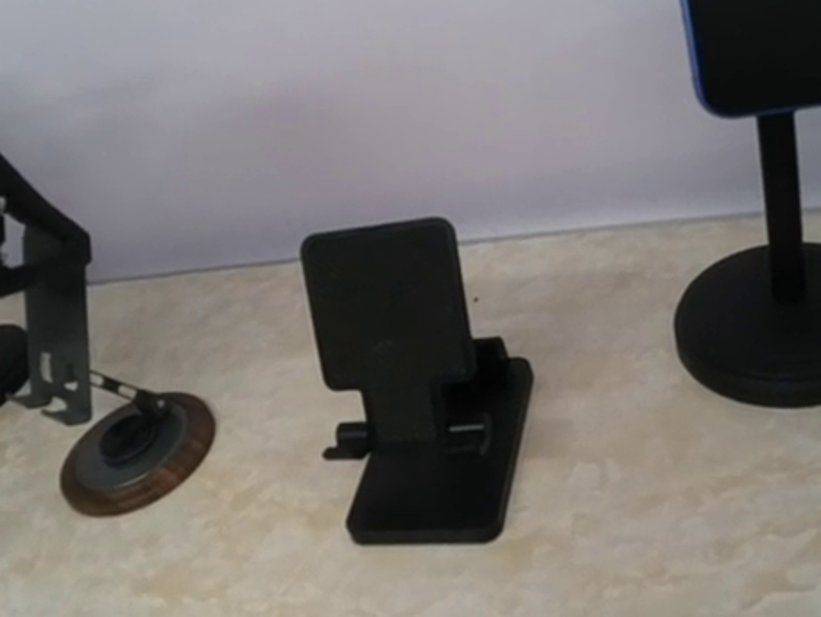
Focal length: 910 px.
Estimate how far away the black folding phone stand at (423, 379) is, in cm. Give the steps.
Physical size ≈ 13.4 cm
Edges: (405, 224), (443, 542)
Apparent size = √((443 - 405)² + (542 - 224)²) = 320 px
Depth = focal length · physical size / apparent size = 910 · 13.4 / 320 = 38.1 cm
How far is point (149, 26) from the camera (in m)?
0.568
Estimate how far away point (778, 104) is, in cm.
29.0
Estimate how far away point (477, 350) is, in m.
0.444
